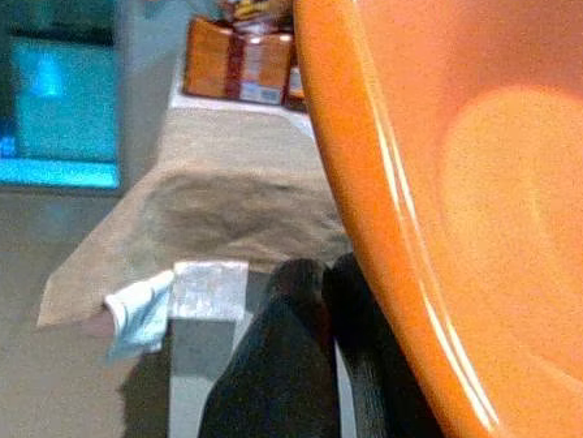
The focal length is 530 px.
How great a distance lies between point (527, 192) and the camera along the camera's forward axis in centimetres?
12.0

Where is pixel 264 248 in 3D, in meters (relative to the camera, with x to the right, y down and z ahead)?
(-0.023, 0.026, 0.460)

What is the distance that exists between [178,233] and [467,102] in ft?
1.13

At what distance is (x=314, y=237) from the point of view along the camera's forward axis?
1.525 feet

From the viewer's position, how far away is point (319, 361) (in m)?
0.07

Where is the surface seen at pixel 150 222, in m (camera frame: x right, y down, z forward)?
(-0.111, 0.003, 0.414)

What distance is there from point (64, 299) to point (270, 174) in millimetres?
183

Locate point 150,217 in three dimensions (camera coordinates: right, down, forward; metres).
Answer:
(-0.110, -0.001, 0.413)

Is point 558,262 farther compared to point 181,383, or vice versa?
point 181,383

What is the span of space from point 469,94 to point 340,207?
0.241 feet

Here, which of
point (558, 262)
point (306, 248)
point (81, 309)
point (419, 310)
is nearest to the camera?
point (419, 310)

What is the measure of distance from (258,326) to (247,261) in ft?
1.28

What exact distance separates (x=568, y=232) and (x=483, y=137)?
0.03 m

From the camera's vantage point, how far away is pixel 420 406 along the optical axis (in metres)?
0.06

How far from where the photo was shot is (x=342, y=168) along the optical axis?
59 mm

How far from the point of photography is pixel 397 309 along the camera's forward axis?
0.06 m

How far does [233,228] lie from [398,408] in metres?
0.39

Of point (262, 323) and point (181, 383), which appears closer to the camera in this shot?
point (262, 323)

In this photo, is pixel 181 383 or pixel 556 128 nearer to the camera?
pixel 556 128

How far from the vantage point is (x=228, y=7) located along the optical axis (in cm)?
78.4

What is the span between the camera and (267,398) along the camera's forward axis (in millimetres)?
61

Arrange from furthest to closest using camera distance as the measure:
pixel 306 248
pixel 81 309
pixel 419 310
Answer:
pixel 306 248
pixel 81 309
pixel 419 310

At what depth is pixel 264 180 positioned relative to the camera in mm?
438
